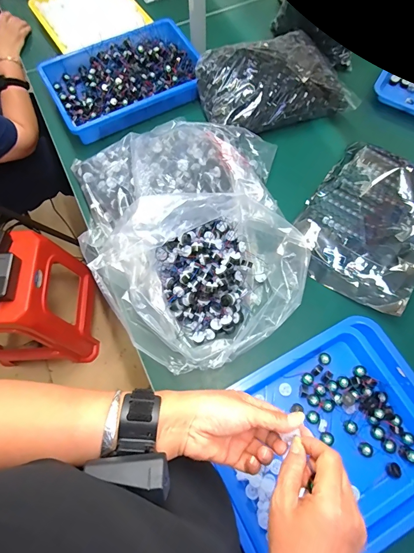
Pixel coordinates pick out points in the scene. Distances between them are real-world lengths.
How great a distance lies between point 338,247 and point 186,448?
1.658 ft

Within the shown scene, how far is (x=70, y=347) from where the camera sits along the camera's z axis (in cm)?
123.0

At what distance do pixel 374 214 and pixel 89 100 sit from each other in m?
0.72

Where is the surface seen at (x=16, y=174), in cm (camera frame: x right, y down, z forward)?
(-58.3, -31.1, 99.6)

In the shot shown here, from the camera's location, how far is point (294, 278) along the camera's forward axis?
0.59 m

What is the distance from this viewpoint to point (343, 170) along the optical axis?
2.376 feet

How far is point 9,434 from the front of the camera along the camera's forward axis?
0.26 m

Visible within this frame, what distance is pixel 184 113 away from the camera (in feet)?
2.82

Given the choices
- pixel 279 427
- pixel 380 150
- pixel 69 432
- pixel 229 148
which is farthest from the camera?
pixel 380 150

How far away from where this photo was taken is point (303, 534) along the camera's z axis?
10.40 inches

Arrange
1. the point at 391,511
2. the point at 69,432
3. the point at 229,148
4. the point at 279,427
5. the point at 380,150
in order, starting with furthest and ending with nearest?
the point at 380,150 → the point at 229,148 → the point at 391,511 → the point at 279,427 → the point at 69,432

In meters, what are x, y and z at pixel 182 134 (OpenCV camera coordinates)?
(-0.052, -0.297, 0.683)

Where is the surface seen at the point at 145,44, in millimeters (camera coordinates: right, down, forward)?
(-158, -590, 828)

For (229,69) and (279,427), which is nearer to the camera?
(279,427)

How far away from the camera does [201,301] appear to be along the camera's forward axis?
0.58 meters

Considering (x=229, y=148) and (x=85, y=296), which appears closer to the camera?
(x=229, y=148)

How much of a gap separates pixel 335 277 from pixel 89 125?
25.12 inches

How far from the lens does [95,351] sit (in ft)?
4.36

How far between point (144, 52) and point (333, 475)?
93.8 centimetres

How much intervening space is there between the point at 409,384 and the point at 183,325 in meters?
0.41

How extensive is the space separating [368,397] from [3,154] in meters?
1.02

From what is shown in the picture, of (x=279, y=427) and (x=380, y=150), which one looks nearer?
(x=279, y=427)

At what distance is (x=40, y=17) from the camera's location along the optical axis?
37.07 inches
